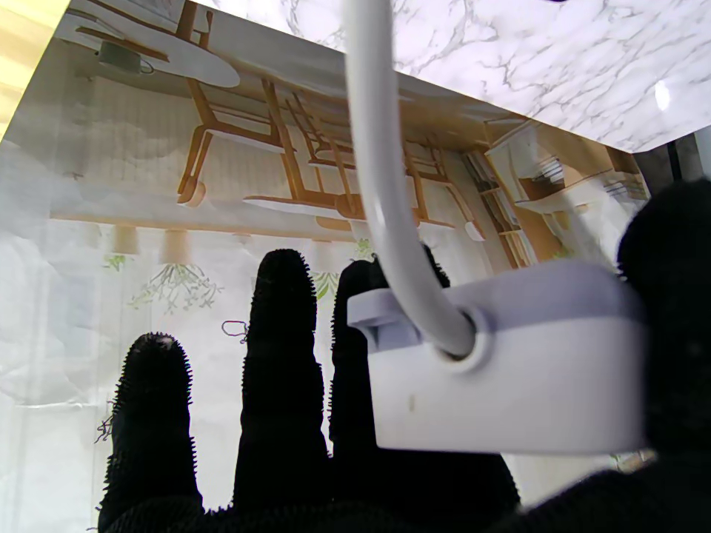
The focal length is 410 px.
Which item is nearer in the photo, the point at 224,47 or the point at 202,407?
the point at 202,407

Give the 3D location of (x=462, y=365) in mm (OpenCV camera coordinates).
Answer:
(19, 18, 71)

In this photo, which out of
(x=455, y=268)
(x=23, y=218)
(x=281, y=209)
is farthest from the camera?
(x=455, y=268)

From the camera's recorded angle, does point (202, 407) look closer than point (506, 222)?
Yes

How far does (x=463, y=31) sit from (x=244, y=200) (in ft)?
1.21

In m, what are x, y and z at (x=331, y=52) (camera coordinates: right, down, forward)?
(-0.050, -0.458, 0.871)

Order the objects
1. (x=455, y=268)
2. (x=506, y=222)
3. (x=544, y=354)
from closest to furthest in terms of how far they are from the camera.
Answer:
1. (x=544, y=354)
2. (x=455, y=268)
3. (x=506, y=222)

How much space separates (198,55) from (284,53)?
0.595 feet

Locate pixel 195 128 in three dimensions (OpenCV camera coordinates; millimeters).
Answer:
(-245, -213, 636)

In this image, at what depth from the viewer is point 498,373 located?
0.219ft

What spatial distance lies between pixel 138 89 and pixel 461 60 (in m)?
0.48

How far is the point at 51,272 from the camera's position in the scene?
1.535 ft

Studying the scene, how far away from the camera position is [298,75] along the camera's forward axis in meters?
0.86

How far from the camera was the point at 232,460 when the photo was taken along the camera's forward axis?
47.0 cm

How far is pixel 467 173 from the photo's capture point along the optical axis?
0.98 m

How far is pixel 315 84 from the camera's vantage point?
0.87 metres

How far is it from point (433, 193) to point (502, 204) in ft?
0.77

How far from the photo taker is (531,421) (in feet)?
0.21

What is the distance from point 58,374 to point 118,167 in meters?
0.27

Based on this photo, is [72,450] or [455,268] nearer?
[72,450]

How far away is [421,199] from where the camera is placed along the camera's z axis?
0.82m

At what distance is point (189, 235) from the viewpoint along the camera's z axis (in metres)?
0.55

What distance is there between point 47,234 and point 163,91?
298 mm
